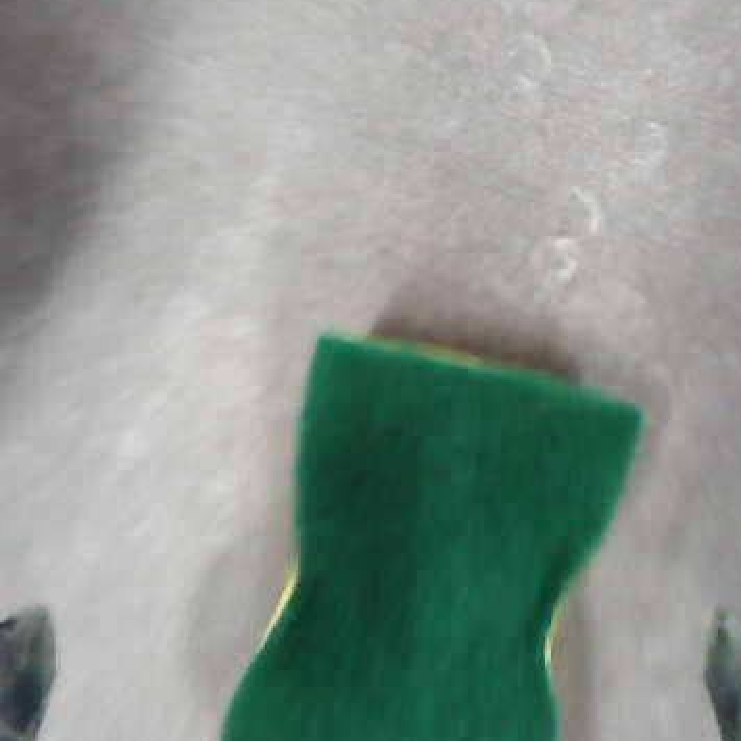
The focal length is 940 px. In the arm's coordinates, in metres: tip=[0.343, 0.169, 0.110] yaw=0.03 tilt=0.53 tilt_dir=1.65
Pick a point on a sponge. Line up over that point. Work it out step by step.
Sponge: at (431, 620)
Where the gripper would land: (394, 651)
Offset right in the image ≈ 0.007 m
Offset up in the image ≈ 0.006 m
Image right, in the arm's axes = (cos(yaw), sin(yaw)) = (cos(0.03), sin(0.03)) = (1.000, 0.030)
Image up, in the arm's axes = (-sin(yaw), cos(yaw)) = (-0.030, 1.000)
Move = offset right × image right + offset up × image up = 0.007 × (1.000, 0.030) + 0.006 × (-0.030, 1.000) = (0.007, 0.006) m
Goal = tip + move = (0.343, 0.169) + (0.007, 0.006) = (0.350, 0.175) m
Length of the move = √(0.007² + 0.006²) = 0.009 m
Lined up already (within 0.02 m)? 0.009 < 0.02, so yes
